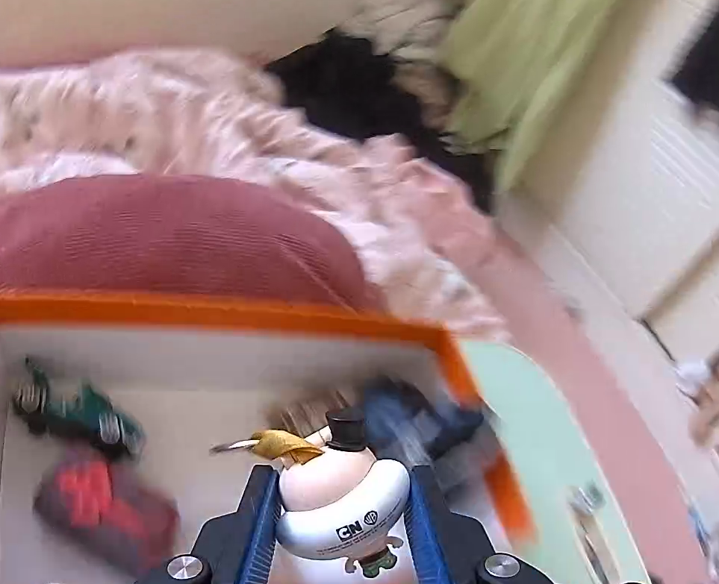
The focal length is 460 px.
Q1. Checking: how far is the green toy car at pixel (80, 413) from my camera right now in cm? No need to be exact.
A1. 17

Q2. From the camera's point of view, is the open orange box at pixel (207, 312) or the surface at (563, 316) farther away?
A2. surface at (563, 316)

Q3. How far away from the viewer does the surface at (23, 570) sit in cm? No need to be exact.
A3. 12

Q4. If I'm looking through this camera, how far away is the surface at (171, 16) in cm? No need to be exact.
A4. 89

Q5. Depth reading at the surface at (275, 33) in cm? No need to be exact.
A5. 103

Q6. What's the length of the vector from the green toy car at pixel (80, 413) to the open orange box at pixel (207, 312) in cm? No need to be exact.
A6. 7

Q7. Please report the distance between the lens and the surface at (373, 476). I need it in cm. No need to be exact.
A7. 10

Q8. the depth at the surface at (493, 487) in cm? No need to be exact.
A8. 20

